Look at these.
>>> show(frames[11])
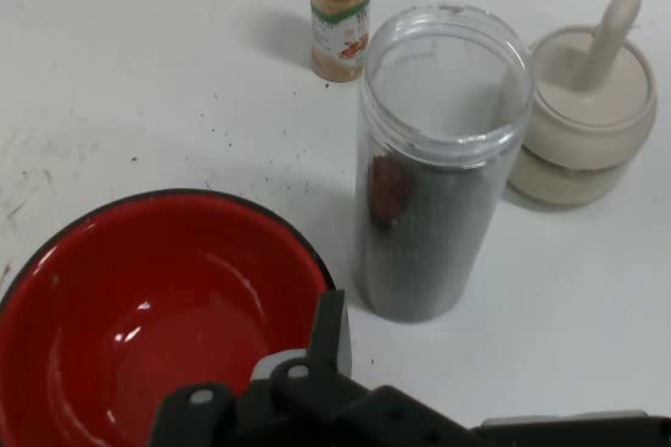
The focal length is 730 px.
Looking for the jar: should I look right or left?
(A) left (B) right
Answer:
B
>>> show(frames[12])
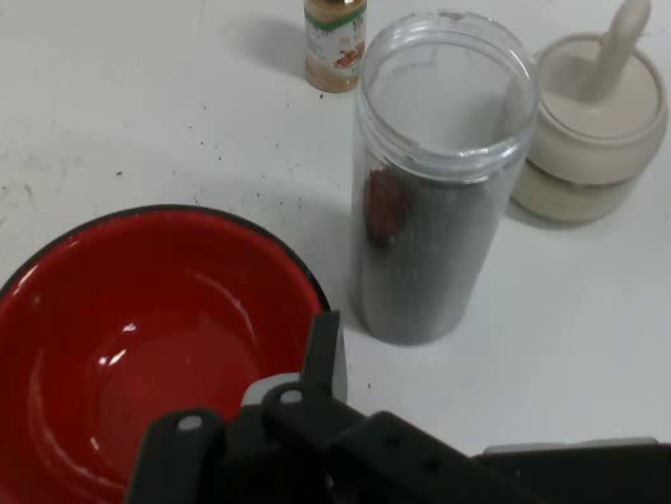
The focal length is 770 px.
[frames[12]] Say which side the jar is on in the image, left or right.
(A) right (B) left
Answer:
A
